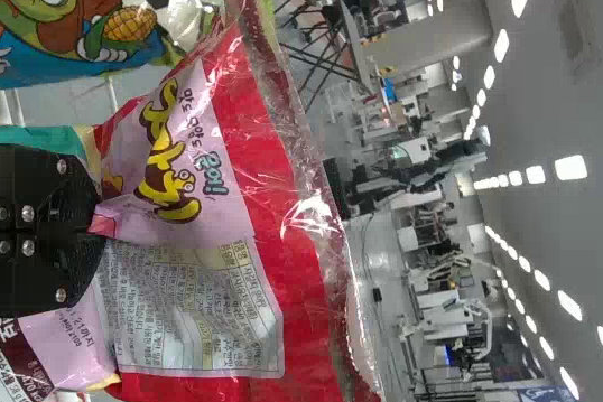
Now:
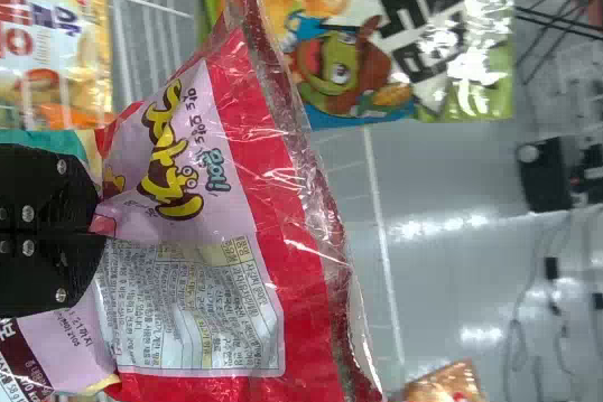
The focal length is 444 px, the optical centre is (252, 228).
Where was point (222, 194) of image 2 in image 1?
moved
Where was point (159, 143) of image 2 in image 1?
moved
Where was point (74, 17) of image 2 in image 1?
out of view
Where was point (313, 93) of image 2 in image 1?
[15, 17]
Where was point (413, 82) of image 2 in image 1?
[154, 6]
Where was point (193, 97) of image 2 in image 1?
moved
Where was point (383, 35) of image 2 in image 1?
out of view
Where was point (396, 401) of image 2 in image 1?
out of view
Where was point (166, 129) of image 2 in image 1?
moved
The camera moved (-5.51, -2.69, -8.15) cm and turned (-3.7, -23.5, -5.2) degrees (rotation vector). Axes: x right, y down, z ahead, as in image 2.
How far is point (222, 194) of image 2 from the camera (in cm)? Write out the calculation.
In image 1: it moved, so can't triangulate
Depth by eye ≈ 15.3 cm
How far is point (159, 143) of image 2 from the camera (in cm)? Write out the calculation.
In image 1: it moved, so can't triangulate
Depth by eye ≈ 15.7 cm
